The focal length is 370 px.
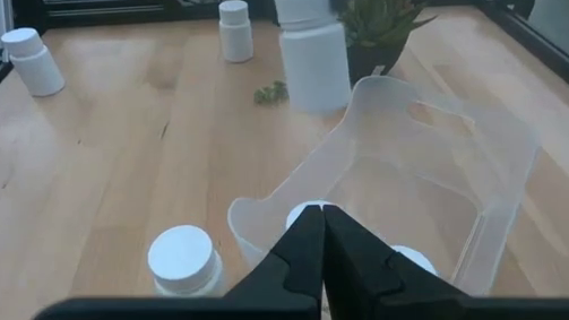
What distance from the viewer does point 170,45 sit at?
54.3cm

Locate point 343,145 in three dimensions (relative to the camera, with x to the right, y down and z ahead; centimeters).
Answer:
(5.6, -1.4, 35.3)

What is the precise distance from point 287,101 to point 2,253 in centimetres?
30.2

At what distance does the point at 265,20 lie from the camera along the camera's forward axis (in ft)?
1.963

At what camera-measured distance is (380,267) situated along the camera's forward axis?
68 mm

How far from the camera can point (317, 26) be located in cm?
21.4

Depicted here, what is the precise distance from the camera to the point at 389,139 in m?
0.364

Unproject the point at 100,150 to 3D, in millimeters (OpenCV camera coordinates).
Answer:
(-187, -9, 375)

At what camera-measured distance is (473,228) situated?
0.292 m

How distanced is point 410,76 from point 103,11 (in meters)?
0.484

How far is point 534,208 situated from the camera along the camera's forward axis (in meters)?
0.305

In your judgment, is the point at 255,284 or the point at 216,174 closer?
the point at 255,284

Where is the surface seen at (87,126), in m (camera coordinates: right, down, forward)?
(-0.216, -0.037, 0.405)

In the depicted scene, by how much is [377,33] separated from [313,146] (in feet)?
0.460

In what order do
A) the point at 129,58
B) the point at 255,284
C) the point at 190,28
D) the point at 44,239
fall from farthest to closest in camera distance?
the point at 190,28
the point at 129,58
the point at 44,239
the point at 255,284

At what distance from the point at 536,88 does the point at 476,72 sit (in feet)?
0.229

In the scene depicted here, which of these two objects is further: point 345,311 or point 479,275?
point 479,275

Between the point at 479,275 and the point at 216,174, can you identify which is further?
the point at 216,174

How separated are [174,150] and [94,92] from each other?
167 mm

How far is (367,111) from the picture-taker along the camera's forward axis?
339mm

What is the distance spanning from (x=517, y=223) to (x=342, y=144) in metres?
0.161

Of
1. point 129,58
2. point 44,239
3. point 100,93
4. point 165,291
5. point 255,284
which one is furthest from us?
point 129,58

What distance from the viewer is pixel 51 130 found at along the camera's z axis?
1.319 feet
